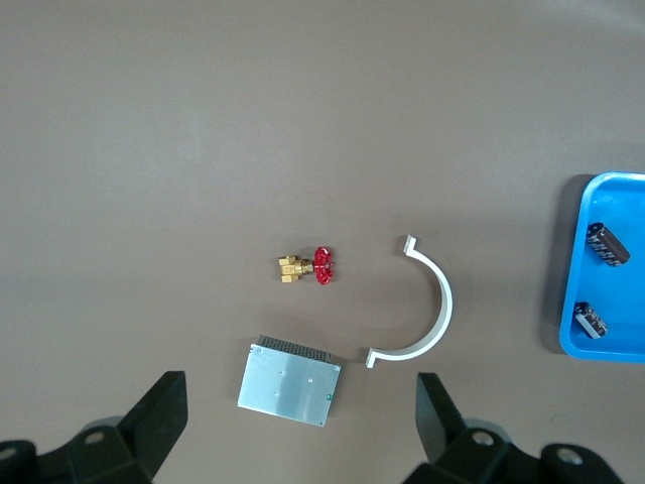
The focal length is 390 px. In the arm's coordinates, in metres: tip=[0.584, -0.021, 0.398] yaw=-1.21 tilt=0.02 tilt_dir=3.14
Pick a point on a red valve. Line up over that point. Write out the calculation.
Red valve: pixel (310, 267)
Going straight down, the gripper lands at: (320, 264)
Offset right in the image ≈ -0.014 m
Offset up in the image ≈ -0.006 m
Image right, in the arm's axes = (cos(yaw), sin(yaw)) = (cos(-1.21), sin(-1.21)) = (0.353, -0.936)
Image up, in the arm's axes = (-sin(yaw), cos(yaw)) = (0.936, 0.353)
Move = offset right · image right + offset up · image up = -0.014 · (0.353, -0.936) + (-0.006) · (0.936, 0.353) = (-0.011, 0.011) m
New position = tip + move = (0.584, -0.021) + (-0.011, 0.011) = (0.573, -0.010) m
Length of the move = √((-0.011)² + 0.011²) = 0.016 m
Lined up before the move (within 0.02 m)? 0.016 < 0.02, so yes
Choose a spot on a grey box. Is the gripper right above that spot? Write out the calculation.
Grey box: pixel (290, 381)
Going straight down, the gripper lands at: (320, 264)
Offset right in the image ≈ -0.046 m
Offset up in the image ≈ -0.169 m
Image right, in the arm's axes = (cos(yaw), sin(yaw)) = (cos(-1.21), sin(-1.21)) = (0.353, -0.936)
Image up, in the arm's axes = (-sin(yaw), cos(yaw)) = (0.936, 0.353)
Move = offset right · image right + offset up · image up = -0.046 · (0.353, -0.936) + (-0.169) · (0.936, 0.353) = (-0.174, -0.017) m
New position = tip + move = (0.584, -0.021) + (-0.174, -0.017) = (0.410, -0.038) m
Length of the move = √((-0.174)² + (-0.017)²) = 0.175 m
Lined up (within 0.02 m)? 0.175 ≥ 0.02, so no
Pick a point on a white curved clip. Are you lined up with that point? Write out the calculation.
White curved clip: pixel (446, 305)
Going straight down, the gripper lands at: (320, 264)
Offset right in the image ≈ 0.177 m
Offset up in the image ≈ -0.064 m
Image right, in the arm's axes = (cos(yaw), sin(yaw)) = (cos(-1.21), sin(-1.21)) = (0.353, -0.936)
Image up, in the arm's axes = (-sin(yaw), cos(yaw)) = (0.936, 0.353)
Move = offset right · image right + offset up · image up = 0.177 · (0.353, -0.936) + (-0.064) · (0.936, 0.353) = (0.003, -0.188) m
New position = tip + move = (0.584, -0.021) + (0.003, -0.188) = (0.587, -0.209) m
Length of the move = √(0.003² + (-0.188)²) = 0.188 m
Lined up (within 0.02 m)? 0.188 ≥ 0.02, so no
